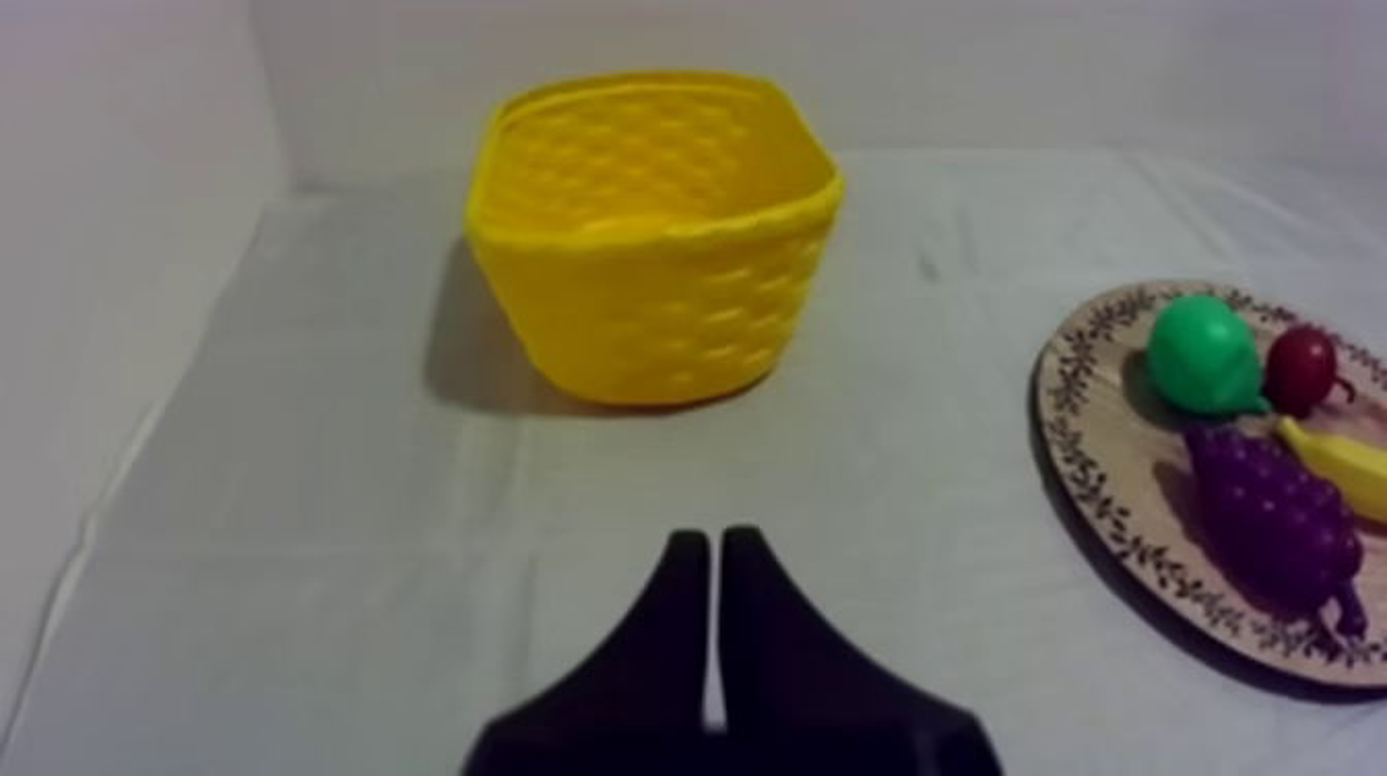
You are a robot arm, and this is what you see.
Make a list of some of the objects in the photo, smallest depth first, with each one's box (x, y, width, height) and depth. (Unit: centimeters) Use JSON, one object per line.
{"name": "purple toy grapes", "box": [1185, 425, 181, 211], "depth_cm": 28.3}
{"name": "yellow toy banana", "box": [1276, 417, 111, 105], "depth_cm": 32.0}
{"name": "yellow plastic basket", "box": [466, 72, 378, 333], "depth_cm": 34.4}
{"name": "green toy fruit", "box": [1148, 295, 121, 120], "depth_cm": 37.2}
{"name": "red toy fruit", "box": [1263, 326, 93, 91], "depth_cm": 37.9}
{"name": "round patterned plate", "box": [1034, 281, 353, 408], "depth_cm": 38.3}

